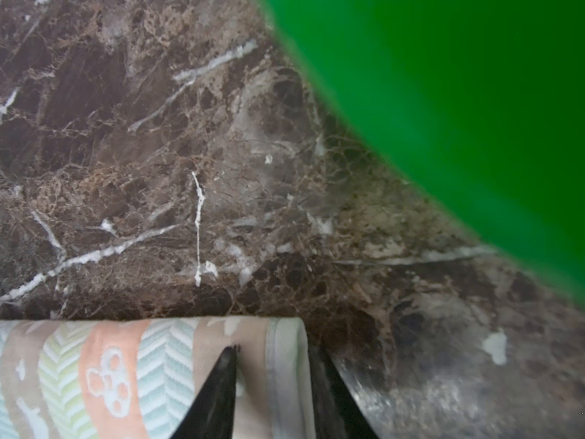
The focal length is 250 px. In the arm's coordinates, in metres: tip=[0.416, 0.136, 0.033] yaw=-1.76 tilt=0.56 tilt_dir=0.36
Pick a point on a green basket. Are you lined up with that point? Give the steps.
Green basket: pixel (474, 114)
Spot straight below the gripper: (269, 360)
Offset right in the image ≈ 0.074 m
Offset up in the image ≈ 0.086 m
Image right, in the arm's axes = (cos(yaw), sin(yaw)) = (cos(-1.76), sin(-1.76)) = (-0.188, -0.982)
Image up, in the arm's axes = (-sin(yaw), cos(yaw)) = (0.982, -0.188)
Move = offset right × image right + offset up × image up = 0.074 × (-0.188, -0.982) + 0.086 × (0.982, -0.188) = (0.071, -0.089) m
Target = tip + move = (0.416, 0.136) + (0.071, -0.089) = (0.487, 0.047) m
Length of the move = √(0.071² + (-0.089)²) = 0.114 m
Lined up (within 0.02 m)? 0.114 ≥ 0.02, so no
